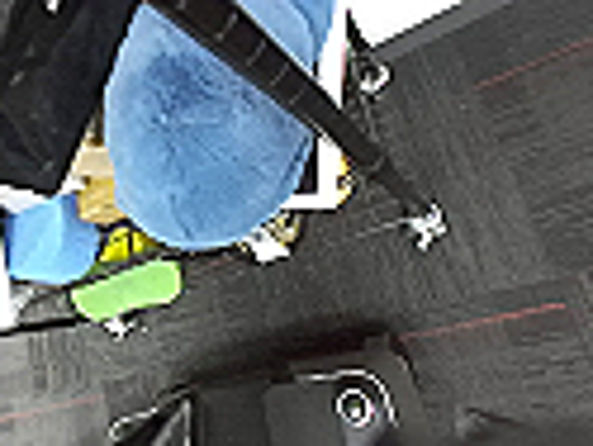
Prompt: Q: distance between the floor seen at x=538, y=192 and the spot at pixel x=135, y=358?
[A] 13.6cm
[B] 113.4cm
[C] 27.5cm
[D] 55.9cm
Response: [B] 113.4cm

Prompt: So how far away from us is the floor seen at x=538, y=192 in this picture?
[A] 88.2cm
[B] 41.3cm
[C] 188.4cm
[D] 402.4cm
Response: [A] 88.2cm

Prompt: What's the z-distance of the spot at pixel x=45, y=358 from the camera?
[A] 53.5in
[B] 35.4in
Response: [A] 53.5in

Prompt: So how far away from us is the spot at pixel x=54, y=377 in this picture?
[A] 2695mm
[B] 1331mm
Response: [B] 1331mm

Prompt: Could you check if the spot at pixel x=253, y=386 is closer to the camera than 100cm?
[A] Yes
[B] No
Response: [A] Yes

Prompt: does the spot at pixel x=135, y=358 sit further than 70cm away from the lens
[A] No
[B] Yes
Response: [B] Yes

